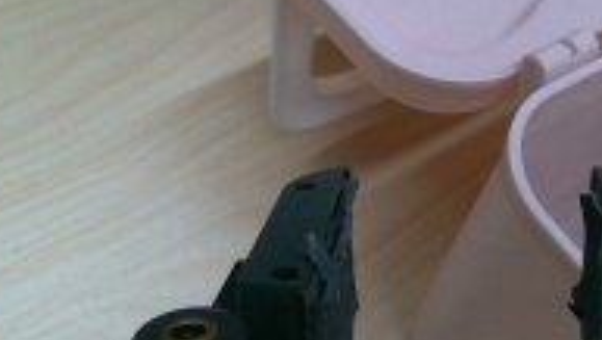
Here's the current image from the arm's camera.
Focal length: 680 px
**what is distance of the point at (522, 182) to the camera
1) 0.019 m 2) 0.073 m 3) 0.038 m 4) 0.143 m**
4) 0.143 m

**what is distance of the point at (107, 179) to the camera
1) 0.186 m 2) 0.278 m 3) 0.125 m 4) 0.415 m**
2) 0.278 m

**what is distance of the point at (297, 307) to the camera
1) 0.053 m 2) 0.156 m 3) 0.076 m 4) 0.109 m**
3) 0.076 m

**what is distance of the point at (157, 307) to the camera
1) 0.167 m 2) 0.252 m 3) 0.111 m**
2) 0.252 m

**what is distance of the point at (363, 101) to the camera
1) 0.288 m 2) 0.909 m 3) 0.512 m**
1) 0.288 m

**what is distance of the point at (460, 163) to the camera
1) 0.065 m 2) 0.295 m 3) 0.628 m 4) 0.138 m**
2) 0.295 m

